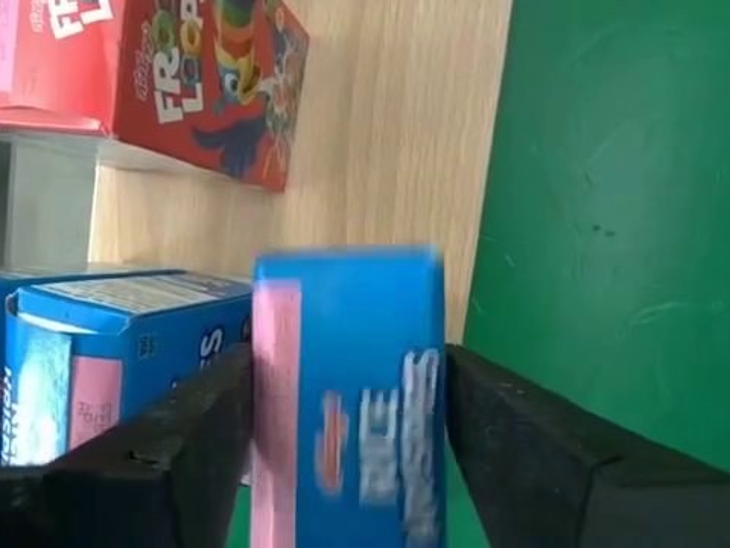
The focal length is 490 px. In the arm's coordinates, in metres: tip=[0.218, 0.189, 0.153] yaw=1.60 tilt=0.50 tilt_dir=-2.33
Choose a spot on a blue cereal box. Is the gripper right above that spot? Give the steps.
Blue cereal box: pixel (110, 337)
Where the gripper would land: (347, 364)
Error right in the image ~ -0.053 m
Error up in the image ~ 0.006 m
Image right, in the arm's axes = (cos(yaw), sin(yaw)) = (cos(1.60), sin(1.60)) = (-0.029, 1.000)
Image up, in the arm's axes = (-sin(yaw), cos(yaw)) = (-1.000, -0.029)
Move = error right * image right + error up * image up = -0.053 * (-0.029, 1.000) + 0.006 * (-1.000, -0.029) = (-0.004, -0.053) m
New position = tip + move = (0.218, 0.189) + (-0.004, -0.053) = (0.214, 0.136) m
Distance to move = sqrt((-0.004)**2 + (-0.053)**2) = 0.053 m
Lined up (within 0.02 m)? 0.053 >= 0.02, so no
